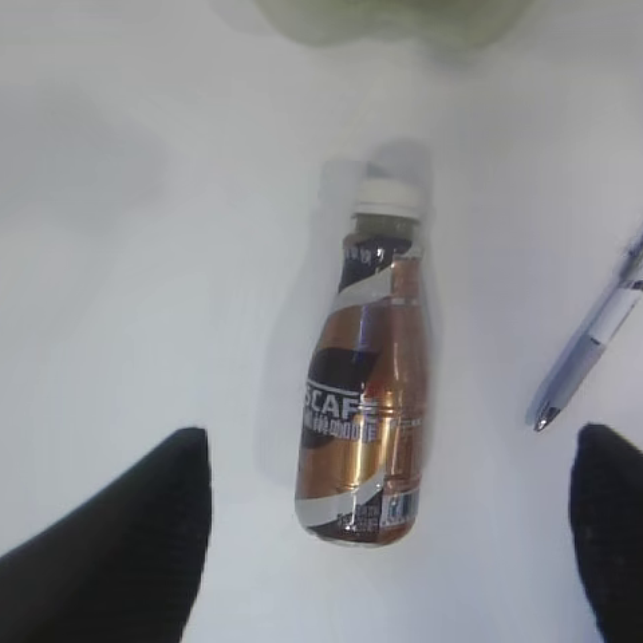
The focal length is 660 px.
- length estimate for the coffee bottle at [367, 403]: 16.2 cm
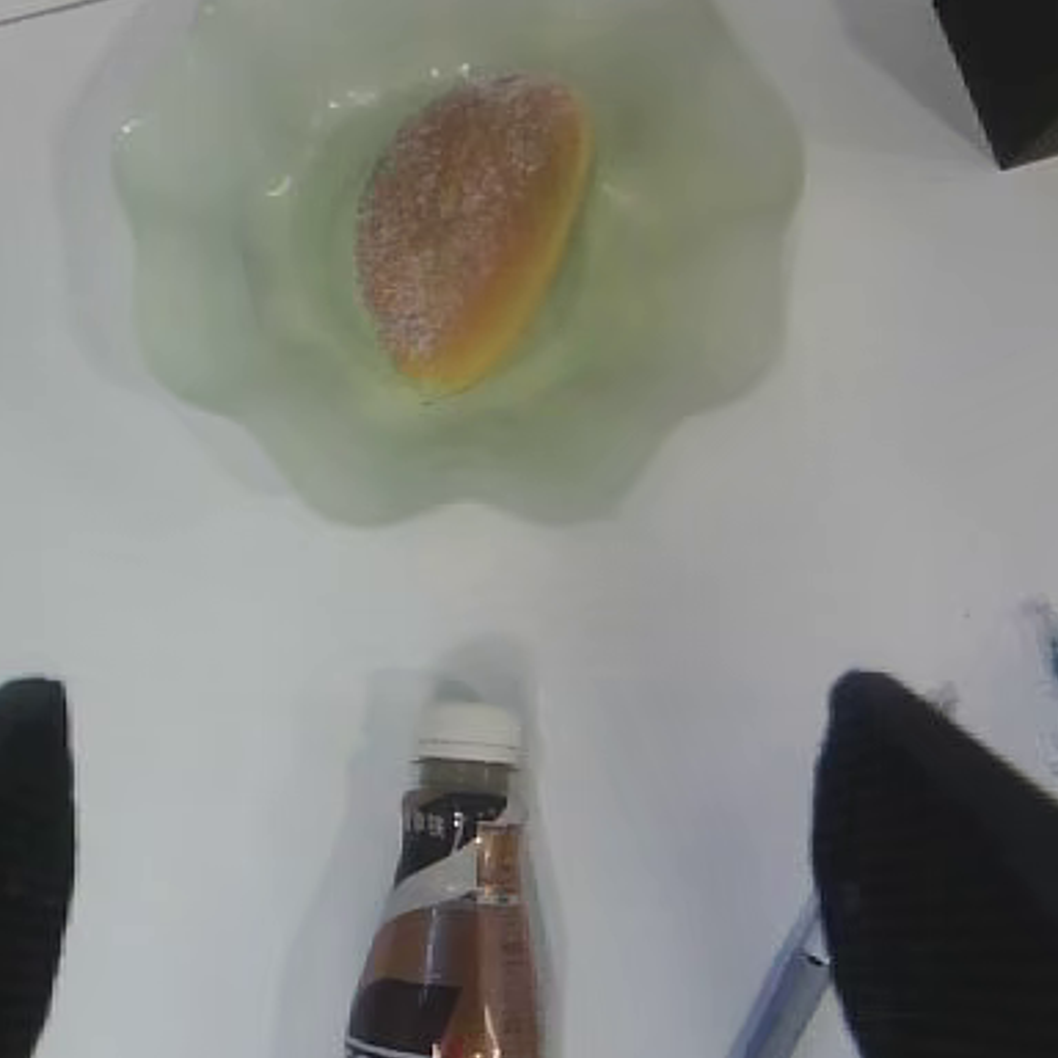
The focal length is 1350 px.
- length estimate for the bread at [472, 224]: 10.3 cm
